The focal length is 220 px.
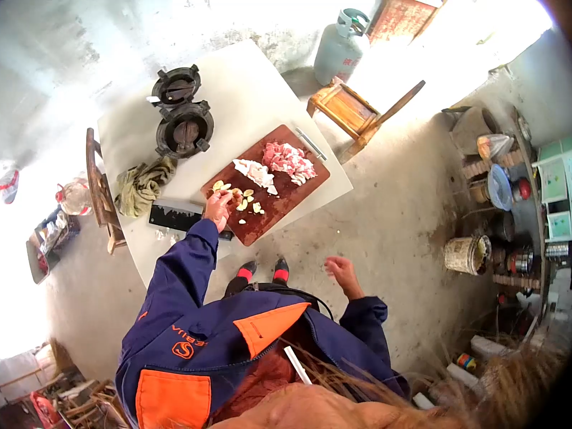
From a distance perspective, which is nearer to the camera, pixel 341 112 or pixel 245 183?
pixel 245 183

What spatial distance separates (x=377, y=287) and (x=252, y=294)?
139.7cm

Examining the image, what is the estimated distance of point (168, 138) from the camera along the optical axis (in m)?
0.654

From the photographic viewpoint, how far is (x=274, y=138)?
0.697 m

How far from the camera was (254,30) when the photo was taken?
36.46 inches

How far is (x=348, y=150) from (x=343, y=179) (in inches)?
24.70

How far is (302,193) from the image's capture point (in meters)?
0.686

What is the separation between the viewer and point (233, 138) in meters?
0.680

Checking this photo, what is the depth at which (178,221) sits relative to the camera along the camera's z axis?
65.1 centimetres

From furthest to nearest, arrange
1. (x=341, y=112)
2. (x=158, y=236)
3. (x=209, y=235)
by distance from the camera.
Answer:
(x=341, y=112) → (x=158, y=236) → (x=209, y=235)

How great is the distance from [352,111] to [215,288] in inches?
52.28

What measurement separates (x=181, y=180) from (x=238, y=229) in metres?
0.257

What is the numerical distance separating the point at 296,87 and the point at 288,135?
3.786 feet

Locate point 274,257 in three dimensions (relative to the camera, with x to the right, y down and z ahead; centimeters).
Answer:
(-6.9, 26.7, 134.0)

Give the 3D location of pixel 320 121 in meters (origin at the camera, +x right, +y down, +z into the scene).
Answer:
(0.263, -0.682, 1.511)

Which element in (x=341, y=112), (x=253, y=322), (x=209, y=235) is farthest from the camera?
(x=341, y=112)

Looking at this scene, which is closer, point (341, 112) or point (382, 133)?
point (341, 112)

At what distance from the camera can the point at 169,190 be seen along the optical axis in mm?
658

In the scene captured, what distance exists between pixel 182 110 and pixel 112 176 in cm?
37.7

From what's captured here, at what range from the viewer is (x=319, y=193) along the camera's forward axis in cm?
70.3

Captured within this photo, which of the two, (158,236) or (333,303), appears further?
(333,303)

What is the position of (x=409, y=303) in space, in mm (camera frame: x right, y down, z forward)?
(988, 694, 1437)

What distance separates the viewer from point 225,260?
4.397 feet
